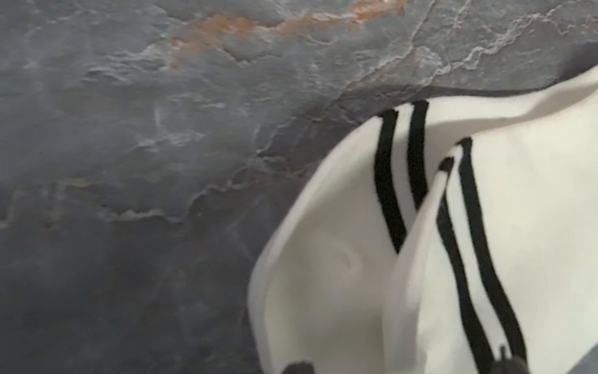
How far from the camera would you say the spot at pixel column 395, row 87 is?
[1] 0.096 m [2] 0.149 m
2
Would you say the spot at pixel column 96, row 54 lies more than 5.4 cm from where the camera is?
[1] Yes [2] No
1
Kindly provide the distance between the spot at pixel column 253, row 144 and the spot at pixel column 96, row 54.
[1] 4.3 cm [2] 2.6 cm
1
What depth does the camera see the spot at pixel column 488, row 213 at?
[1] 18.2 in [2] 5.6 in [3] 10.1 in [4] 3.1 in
2
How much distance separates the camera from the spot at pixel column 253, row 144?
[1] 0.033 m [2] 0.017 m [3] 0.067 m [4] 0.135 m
4
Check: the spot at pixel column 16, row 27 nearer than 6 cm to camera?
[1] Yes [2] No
2
